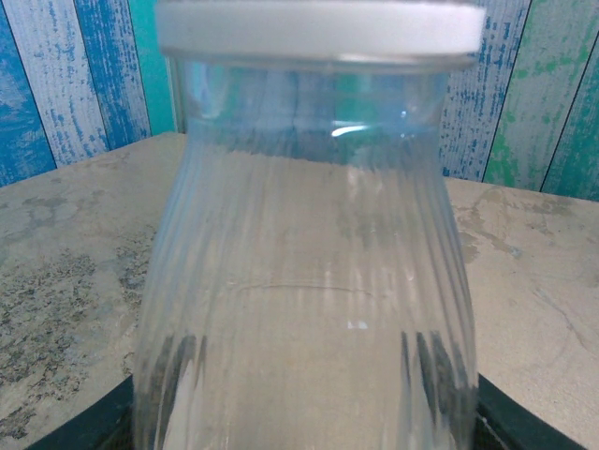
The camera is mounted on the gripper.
**Guess how far point (87, 169) is from the lens. [millimeters]**
515 millimetres

**Point (497, 250): more than 180 millimetres from the lens or not?**
Yes

**Measure how far point (87, 169) and point (26, 98) are from each other. [millimeters]**
111 millimetres

**how far away is point (539, 369) from the camera in this shot
[millimeters]**
229 millimetres

**what is distance of point (106, 86) to the camera
[millimeters]**
575 millimetres

**how far away is point (106, 86) from point (562, 375)
[millimeters]**
666 millimetres

